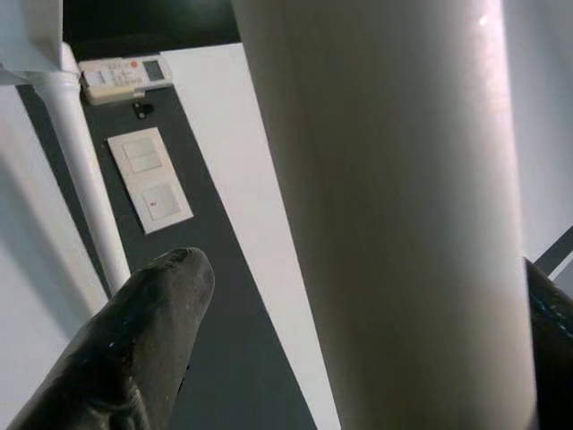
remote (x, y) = column 121, row 75
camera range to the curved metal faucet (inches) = not in the image
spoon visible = 0
